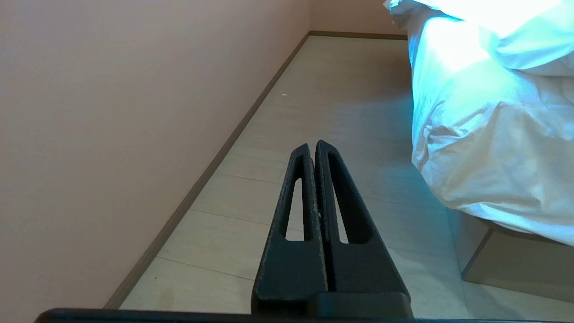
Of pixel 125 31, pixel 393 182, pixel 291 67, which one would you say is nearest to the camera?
pixel 125 31

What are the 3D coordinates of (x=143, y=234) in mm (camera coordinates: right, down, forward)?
(-385, 185, 783)

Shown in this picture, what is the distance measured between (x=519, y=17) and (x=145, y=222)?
3.004 ft

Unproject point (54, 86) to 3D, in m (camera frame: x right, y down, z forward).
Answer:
(-0.397, -0.136, 0.498)

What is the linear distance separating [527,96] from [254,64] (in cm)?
110.5

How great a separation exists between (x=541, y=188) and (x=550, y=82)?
17.9 centimetres

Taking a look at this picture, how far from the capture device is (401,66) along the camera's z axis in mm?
1884

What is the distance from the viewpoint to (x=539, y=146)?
476mm

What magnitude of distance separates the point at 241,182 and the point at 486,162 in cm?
76.3

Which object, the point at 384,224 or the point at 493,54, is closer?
the point at 493,54

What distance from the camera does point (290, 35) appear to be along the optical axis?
1.843 meters

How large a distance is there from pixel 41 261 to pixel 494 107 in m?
0.826

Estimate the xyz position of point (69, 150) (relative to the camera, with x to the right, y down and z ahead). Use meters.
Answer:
(-0.405, -0.030, 0.543)

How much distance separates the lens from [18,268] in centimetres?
49.2

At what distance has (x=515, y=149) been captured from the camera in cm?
48.8

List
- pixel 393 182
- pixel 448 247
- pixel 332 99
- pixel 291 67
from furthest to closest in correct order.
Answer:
pixel 291 67 > pixel 332 99 > pixel 393 182 > pixel 448 247

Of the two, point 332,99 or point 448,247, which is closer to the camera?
point 448,247

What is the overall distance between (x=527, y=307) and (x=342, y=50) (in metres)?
1.831

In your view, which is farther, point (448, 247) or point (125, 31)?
point (448, 247)

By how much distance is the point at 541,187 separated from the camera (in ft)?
1.647

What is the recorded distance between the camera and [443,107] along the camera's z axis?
527 mm

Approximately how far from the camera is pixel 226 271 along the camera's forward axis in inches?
31.95

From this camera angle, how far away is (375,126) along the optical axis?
4.470ft
